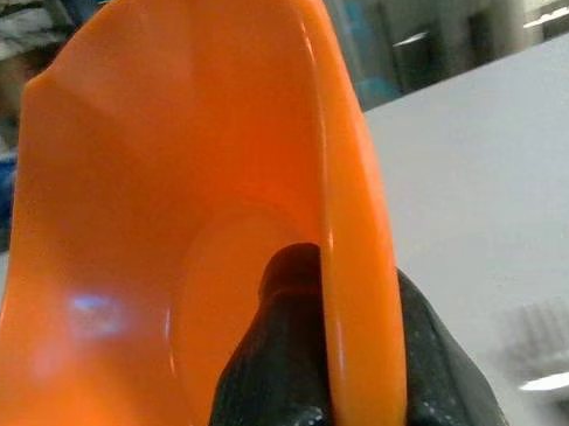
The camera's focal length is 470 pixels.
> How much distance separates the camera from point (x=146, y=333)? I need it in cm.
It's 17.7cm away.
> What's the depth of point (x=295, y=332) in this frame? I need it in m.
The camera is 0.063m from point (x=295, y=332).
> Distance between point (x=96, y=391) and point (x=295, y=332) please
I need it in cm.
About 14.1cm apart.
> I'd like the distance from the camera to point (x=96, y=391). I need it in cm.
Looks like 17.5cm.
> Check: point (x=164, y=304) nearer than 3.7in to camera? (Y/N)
N
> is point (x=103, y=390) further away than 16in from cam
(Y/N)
N
